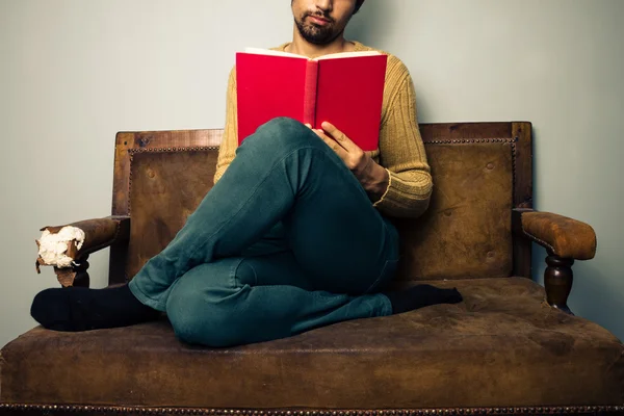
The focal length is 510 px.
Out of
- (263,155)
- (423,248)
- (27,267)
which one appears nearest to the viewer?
(263,155)

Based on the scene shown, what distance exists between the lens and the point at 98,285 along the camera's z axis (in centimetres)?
194

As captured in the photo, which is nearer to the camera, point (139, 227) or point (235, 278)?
point (235, 278)

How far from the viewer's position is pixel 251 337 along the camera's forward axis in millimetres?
1035

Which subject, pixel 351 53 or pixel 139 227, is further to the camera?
pixel 139 227

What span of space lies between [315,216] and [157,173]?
2.69 feet

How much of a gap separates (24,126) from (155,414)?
53.8 inches

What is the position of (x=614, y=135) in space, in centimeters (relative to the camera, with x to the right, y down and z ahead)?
(106, -25, 180)

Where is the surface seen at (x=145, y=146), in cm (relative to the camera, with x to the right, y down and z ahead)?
(-57, -21, 173)

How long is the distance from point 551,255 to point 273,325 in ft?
2.25

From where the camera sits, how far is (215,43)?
184 centimetres

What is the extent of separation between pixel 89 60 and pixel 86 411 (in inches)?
51.7

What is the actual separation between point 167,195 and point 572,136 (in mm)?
1406

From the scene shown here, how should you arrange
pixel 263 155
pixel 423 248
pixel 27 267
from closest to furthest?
pixel 263 155, pixel 423 248, pixel 27 267

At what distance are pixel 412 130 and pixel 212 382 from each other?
0.91m

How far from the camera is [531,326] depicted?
1099 mm

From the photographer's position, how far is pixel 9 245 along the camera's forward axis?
1934mm

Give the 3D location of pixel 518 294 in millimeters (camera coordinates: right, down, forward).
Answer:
(564, 237, 1397)

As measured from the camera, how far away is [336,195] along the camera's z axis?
1058 millimetres

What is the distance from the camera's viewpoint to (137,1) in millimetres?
1842

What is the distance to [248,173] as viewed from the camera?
1.02 metres

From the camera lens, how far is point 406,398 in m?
1.00
